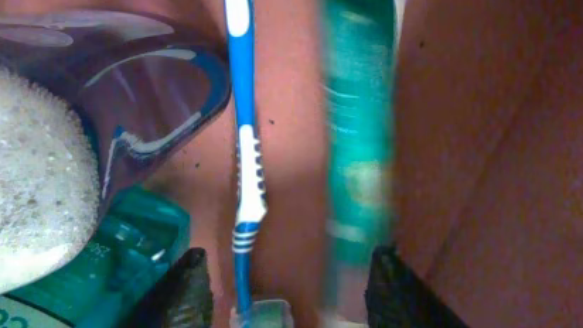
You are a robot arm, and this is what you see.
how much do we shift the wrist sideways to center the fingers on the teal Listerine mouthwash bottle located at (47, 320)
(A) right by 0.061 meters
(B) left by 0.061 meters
(B)
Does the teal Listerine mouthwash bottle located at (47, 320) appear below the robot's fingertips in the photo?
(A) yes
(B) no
(A)
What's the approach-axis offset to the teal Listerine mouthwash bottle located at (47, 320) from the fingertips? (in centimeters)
0.9 centimeters.
